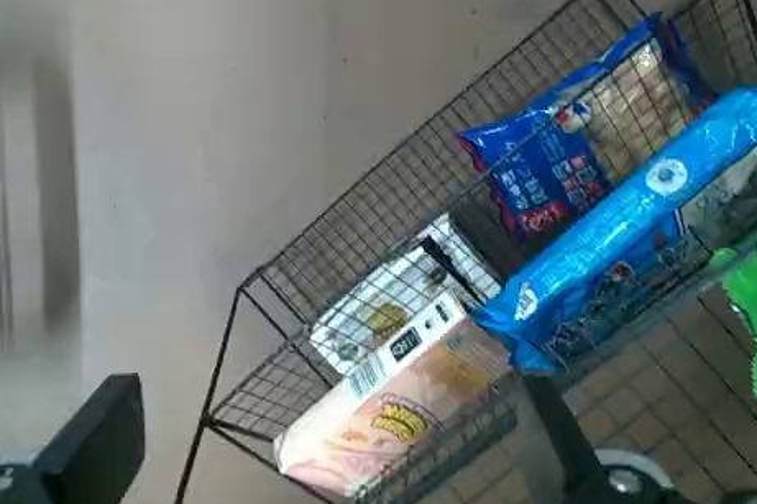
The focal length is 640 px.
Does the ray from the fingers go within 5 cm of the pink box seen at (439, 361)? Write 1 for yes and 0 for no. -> 0
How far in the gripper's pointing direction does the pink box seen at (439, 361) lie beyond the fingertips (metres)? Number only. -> 0.227
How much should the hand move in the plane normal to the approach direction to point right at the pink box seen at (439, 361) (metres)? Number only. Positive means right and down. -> [0.050, 0.098]
